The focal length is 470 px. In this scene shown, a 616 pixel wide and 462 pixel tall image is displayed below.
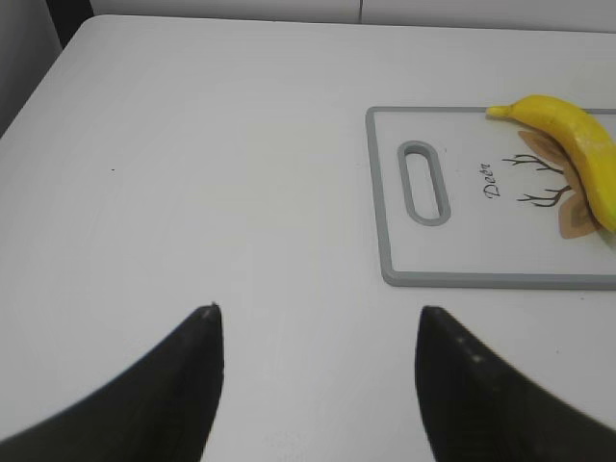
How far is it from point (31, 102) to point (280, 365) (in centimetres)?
42.3

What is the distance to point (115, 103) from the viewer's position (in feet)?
1.769

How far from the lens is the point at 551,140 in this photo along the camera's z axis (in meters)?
0.504

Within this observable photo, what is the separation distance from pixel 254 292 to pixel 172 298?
64mm

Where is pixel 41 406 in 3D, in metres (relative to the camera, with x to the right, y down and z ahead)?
(-0.180, 0.127, 0.319)

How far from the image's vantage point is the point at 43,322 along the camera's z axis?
35.8 cm

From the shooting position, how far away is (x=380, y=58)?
611mm

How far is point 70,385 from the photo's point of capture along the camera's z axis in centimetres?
32.9

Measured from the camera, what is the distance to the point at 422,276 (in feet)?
1.270

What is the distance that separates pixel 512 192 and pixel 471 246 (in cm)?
8.4

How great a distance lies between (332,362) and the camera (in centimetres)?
34.5

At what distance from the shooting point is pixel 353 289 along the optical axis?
1.264 ft

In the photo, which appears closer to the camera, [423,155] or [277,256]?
[277,256]

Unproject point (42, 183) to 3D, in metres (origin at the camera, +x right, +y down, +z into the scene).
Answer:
(-0.255, -0.033, 0.454)

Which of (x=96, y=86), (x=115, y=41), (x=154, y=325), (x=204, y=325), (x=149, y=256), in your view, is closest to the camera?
(x=204, y=325)

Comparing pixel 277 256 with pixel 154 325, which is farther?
pixel 277 256

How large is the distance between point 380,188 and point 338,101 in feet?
0.487
